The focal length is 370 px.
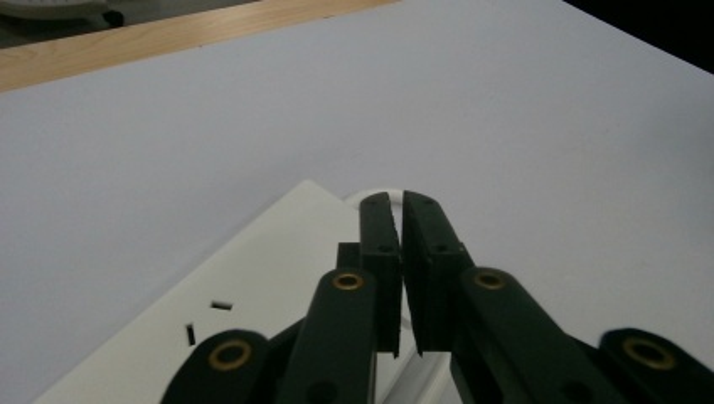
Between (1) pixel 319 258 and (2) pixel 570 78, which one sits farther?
(2) pixel 570 78

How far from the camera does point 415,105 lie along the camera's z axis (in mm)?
267

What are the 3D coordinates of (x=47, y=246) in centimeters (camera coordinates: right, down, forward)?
(-14.5, 2.1, 17.0)

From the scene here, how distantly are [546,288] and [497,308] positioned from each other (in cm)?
14.2

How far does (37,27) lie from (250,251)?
174.3cm

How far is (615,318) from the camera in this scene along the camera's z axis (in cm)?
17.6

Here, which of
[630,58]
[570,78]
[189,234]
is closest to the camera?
[189,234]

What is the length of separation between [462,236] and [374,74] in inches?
6.07

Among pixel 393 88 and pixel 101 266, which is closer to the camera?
pixel 101 266

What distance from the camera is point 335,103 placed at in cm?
25.9

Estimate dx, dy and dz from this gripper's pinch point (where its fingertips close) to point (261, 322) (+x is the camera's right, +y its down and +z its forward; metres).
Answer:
(-0.044, 0.036, 0.019)

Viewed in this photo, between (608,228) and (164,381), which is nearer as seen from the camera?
(164,381)

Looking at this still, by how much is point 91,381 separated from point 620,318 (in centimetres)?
22.1

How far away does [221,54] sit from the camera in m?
0.28

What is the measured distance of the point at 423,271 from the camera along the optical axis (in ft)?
0.25

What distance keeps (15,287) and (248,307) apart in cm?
10.9

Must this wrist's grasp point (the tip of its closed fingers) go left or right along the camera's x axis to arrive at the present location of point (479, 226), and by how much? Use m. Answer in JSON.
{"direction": "right", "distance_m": 0.058}

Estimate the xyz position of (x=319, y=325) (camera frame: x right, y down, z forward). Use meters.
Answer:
(-0.006, 0.020, 0.059)

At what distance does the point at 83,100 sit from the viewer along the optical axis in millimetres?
235

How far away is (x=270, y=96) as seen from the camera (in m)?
0.26

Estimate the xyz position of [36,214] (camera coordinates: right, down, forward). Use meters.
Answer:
(-0.159, 0.006, 0.180)

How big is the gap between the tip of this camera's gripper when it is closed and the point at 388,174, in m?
0.11

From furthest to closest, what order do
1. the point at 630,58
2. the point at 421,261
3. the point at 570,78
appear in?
the point at 630,58 → the point at 570,78 → the point at 421,261

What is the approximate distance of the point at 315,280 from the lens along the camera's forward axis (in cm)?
14.5

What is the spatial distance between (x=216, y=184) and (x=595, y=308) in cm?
20.6

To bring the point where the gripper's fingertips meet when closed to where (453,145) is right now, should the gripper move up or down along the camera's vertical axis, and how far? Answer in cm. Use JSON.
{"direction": "up", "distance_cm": 4.5}

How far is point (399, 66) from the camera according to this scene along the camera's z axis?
0.30 metres
